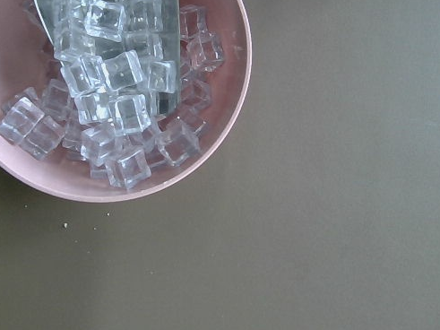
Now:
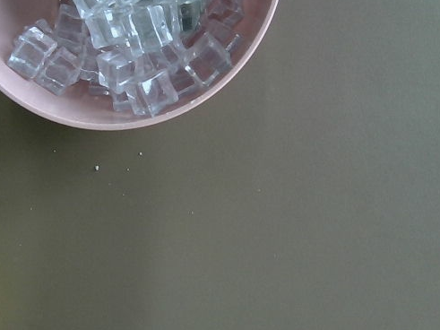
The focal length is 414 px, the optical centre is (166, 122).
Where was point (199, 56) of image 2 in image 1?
[173, 141]
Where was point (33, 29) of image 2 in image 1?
[24, 99]
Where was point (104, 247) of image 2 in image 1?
[65, 302]
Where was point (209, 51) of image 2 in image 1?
[182, 138]
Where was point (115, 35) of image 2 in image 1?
[101, 116]
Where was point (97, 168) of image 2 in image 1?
[65, 225]
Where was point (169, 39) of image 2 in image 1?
[148, 124]
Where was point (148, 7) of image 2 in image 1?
[133, 97]
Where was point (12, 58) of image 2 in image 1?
[2, 125]
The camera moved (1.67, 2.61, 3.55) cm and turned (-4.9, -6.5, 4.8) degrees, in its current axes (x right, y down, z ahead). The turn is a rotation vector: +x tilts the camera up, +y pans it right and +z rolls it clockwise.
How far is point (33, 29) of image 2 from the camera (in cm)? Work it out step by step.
In image 1: (24, 99)
Lens distortion: small
With the camera's turn undone = (24, 99) rotated by (4.9, 6.5, -4.8) degrees = (71, 74)
Parallax in y = 74 - 29 = 45 px
Pixels from centre = 74 - 122 = -48 px
Depth = (focal length × move down - pixels from centre × move ahead) / parallax = (414 × 2.61 - (-48) × 3.55) / 45 = (1080.54 - (-170.4)) / 45 = 1250.94 / 45 = 27.8 cm
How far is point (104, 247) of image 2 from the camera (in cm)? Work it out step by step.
In image 1: (65, 302)
Lens distortion: small
With the camera's turn undone = (65, 302) rotated by (4.9, 6.5, -4.8) degrees = (129, 264)
Parallax in x = 129 - 104 = 25 px
Pixels from centre = 129 - 166 = -37 px
Depth = (focal length × move right - pixels from centre × move ahead) / parallax = (414 × 1.67 - (-37) × 3.55) / 25 = (691.38 - (-131.35)) / 25 = 822.73 / 25 = 32.9 cm
